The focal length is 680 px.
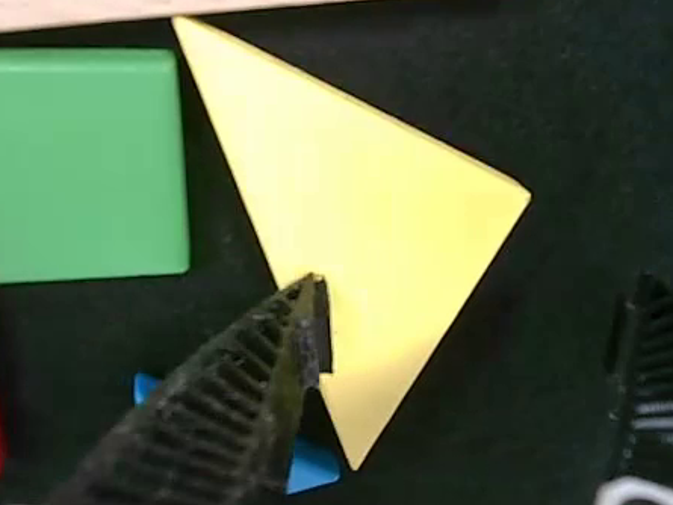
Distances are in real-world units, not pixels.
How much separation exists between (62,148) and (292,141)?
0.04m

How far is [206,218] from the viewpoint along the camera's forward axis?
0.12 meters

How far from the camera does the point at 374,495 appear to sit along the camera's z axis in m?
0.17

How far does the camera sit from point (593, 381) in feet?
0.54

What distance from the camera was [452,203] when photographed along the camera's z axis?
126 millimetres

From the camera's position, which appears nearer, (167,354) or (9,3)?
(9,3)

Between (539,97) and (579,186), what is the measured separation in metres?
0.02

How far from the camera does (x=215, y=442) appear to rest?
3.67 inches

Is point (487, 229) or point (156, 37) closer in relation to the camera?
point (156, 37)

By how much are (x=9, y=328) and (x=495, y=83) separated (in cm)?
9.5

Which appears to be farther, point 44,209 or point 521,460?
point 521,460

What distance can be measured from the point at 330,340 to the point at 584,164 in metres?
0.06

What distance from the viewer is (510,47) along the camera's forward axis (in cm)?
11.8

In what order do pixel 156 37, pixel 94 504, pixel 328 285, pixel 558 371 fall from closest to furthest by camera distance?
pixel 94 504 < pixel 156 37 < pixel 328 285 < pixel 558 371

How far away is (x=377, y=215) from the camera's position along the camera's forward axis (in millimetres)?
125

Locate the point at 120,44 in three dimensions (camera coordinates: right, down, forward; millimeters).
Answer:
(-33, -32, 107)

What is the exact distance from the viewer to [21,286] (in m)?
0.12

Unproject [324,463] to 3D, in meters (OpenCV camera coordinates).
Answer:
(-0.002, 0.044, 0.149)

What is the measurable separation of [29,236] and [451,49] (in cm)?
7.5

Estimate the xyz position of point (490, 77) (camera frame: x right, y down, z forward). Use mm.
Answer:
(28, -31, 120)

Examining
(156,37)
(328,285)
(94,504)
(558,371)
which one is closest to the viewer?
(94,504)

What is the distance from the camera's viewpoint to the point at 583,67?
0.405ft

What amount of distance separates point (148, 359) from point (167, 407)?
37 millimetres
